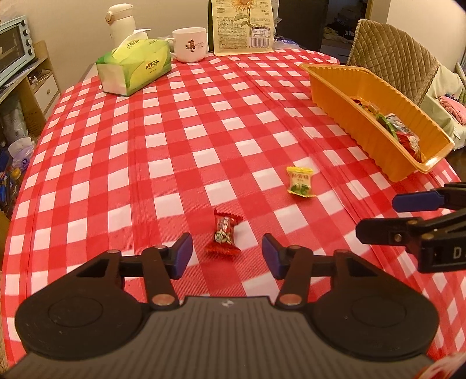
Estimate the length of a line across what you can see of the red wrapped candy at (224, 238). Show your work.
True span: about 3.7 cm
Edge pixels: (221, 253), (231, 213)
Span in the image = sqrt((231 - 221)^2 + (253 - 213)^2) = 41 px
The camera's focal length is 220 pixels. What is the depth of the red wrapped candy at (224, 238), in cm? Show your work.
Depth = focal length * true span / span in the image = 220 * 3.7 / 41 = 19.9 cm
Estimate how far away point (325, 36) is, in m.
2.455
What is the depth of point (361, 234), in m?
0.134
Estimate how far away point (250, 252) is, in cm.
19.0
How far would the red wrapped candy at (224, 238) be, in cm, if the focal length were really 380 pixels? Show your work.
Depth = focal length * true span / span in the image = 380 * 3.7 / 41 = 34.3 cm
